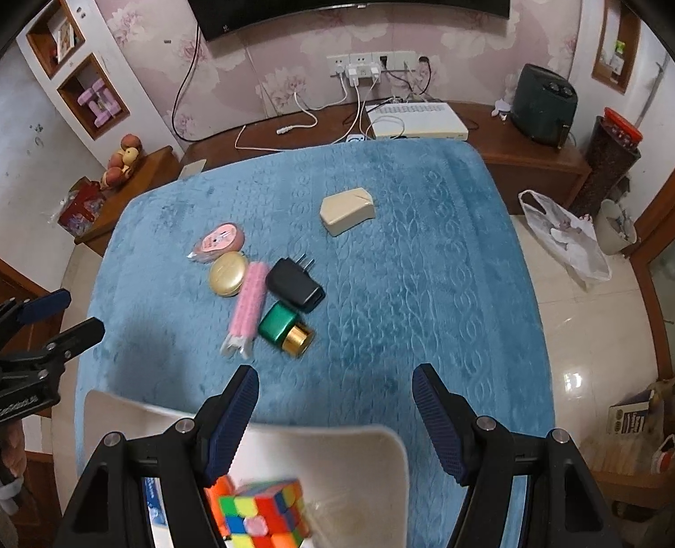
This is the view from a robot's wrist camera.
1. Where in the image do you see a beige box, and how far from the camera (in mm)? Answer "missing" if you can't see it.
(347, 210), 291 millimetres
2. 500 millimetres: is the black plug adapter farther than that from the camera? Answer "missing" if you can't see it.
No.
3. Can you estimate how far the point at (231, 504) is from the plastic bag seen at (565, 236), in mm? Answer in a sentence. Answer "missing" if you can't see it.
The distance of the plastic bag seen at (565, 236) from the point at (231, 504) is about 1359 millimetres.
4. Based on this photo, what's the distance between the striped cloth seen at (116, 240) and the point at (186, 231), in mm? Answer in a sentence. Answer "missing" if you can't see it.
missing
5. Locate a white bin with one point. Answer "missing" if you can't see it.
(355, 437)
